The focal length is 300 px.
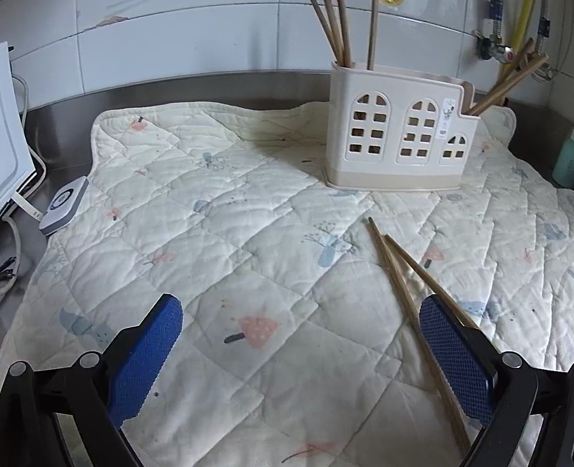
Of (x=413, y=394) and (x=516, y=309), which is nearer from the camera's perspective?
(x=413, y=394)

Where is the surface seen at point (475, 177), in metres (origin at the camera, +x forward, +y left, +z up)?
(0.383, -0.288, 0.081)

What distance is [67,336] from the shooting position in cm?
17.7

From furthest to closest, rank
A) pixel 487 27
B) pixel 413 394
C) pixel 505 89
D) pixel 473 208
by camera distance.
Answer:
pixel 487 27
pixel 473 208
pixel 505 89
pixel 413 394

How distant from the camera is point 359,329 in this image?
0.662ft

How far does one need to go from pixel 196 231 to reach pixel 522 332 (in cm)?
31.4

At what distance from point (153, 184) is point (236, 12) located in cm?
27.4

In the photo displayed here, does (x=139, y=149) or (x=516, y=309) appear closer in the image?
(x=516, y=309)

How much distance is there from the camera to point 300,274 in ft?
0.795

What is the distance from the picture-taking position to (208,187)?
34.5cm

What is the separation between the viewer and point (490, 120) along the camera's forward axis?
0.446 m

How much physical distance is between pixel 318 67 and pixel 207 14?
192 millimetres

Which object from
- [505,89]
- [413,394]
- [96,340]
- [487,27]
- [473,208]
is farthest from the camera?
[487,27]

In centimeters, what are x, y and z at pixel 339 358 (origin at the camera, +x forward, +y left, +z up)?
(18.4, -3.4, -8.4)

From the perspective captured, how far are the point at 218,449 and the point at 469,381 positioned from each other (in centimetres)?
13.9

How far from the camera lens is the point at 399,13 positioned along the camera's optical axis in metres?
0.351

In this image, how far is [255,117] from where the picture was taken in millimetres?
400

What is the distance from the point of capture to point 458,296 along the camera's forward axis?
21.9 centimetres

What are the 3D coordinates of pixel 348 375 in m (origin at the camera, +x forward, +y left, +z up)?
(0.174, -0.039, -0.093)

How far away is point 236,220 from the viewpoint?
0.297 meters

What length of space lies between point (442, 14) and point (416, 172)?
1.031 ft

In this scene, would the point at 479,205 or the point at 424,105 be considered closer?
the point at 424,105

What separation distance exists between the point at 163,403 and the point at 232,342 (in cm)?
6.6
